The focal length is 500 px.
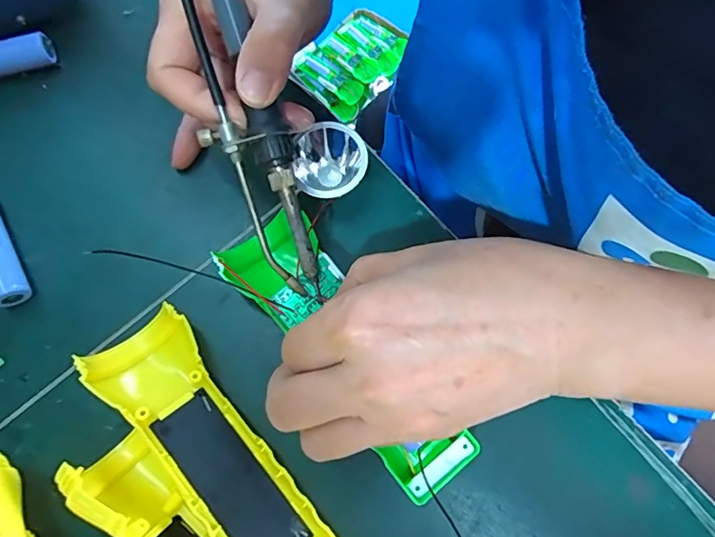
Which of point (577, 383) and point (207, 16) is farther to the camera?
point (207, 16)

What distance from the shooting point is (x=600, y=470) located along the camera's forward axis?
0.258 m

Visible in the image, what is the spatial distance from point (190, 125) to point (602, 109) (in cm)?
23.1

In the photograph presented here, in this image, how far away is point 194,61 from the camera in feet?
0.789

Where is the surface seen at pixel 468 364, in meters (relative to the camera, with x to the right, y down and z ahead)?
(0.039, 0.034, 0.174)

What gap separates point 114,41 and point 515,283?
0.999 feet

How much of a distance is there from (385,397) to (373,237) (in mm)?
132

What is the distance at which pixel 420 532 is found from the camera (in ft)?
0.788

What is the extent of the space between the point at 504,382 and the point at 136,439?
190 millimetres

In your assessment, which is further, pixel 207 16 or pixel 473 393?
pixel 207 16

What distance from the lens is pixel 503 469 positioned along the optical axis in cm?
25.9

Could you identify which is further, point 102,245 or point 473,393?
point 102,245

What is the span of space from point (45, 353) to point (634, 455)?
318mm

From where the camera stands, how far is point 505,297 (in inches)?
6.78

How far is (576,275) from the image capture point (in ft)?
0.576

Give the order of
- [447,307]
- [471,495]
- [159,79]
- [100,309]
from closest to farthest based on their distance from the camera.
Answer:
[447,307], [159,79], [471,495], [100,309]

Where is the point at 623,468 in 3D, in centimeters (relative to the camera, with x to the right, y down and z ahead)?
(14.1, 10.5, 25.8)

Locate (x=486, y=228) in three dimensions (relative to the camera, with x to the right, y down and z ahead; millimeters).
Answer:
(88, -27, 334)

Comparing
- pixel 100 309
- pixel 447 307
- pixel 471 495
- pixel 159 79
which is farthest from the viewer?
pixel 100 309

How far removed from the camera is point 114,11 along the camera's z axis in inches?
12.83

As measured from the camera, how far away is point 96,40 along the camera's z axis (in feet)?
1.068

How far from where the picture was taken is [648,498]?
25.2cm

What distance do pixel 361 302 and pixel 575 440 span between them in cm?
16.7
